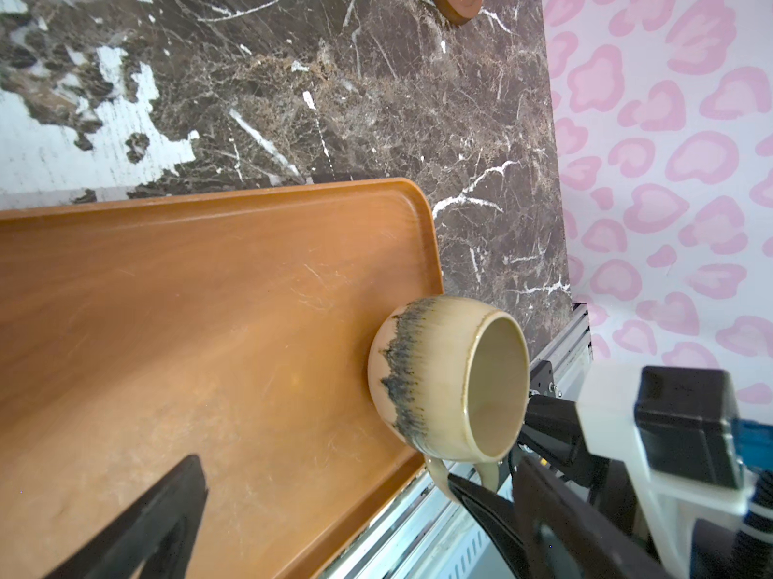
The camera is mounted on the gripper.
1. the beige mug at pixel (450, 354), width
0.113 m
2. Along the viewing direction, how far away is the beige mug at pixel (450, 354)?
0.188 m
